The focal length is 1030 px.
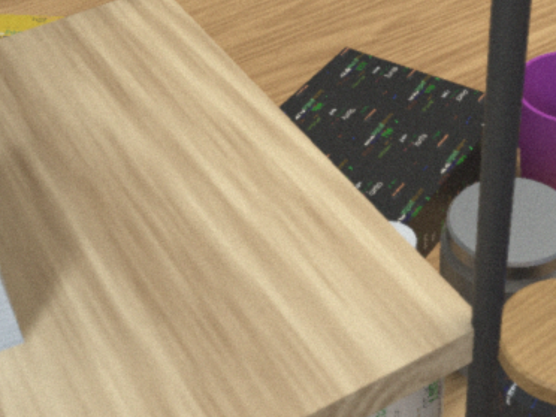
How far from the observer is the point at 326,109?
2.687ft

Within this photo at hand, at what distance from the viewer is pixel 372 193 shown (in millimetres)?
741

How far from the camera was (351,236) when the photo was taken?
38.3 cm

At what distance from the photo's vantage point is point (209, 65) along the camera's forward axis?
47.4 centimetres

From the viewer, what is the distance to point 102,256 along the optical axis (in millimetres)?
387

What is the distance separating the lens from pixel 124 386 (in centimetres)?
34.1

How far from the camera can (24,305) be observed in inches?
14.64

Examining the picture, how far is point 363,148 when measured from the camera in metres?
0.78

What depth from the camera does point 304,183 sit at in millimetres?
408
